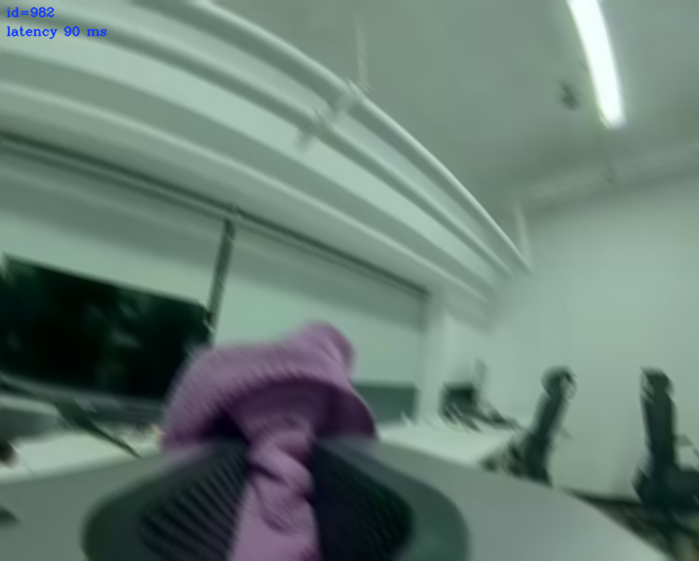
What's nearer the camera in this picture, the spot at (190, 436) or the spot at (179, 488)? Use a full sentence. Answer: Out of the spot at (190, 436) and the spot at (179, 488), closest to the camera is the spot at (179, 488).
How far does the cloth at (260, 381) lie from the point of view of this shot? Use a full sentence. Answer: The distance between the lens and the cloth at (260, 381) is 0.09 m.
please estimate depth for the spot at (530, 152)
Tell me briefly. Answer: The depth of the spot at (530, 152) is 2.42 m.
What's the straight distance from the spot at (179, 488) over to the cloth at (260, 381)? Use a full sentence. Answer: The spot at (179, 488) and the cloth at (260, 381) are 0.04 m apart.
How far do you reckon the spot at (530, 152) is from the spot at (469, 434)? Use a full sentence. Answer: Taking depth into account, the spot at (530, 152) and the spot at (469, 434) are 2.50 m apart.
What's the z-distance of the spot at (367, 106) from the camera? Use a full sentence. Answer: In camera coordinates, the spot at (367, 106) has a depth of 0.99 m.
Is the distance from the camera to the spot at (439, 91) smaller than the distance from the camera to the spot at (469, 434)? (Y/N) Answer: N
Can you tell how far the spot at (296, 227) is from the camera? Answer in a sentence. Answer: The distance from the camera to the spot at (296, 227) comes out to 1.49 m.
